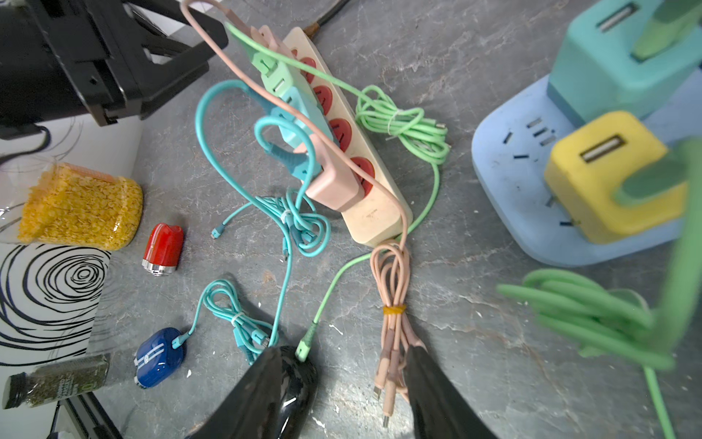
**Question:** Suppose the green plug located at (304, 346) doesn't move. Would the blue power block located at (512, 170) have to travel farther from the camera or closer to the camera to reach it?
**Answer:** Farther

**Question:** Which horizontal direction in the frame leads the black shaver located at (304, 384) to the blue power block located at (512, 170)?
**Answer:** Right

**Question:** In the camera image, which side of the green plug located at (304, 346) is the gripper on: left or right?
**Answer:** Right

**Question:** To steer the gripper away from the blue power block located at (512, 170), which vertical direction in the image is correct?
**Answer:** Down

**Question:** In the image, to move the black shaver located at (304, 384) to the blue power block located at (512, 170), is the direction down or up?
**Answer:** Up

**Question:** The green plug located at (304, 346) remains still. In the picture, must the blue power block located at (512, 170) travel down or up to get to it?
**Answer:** Down

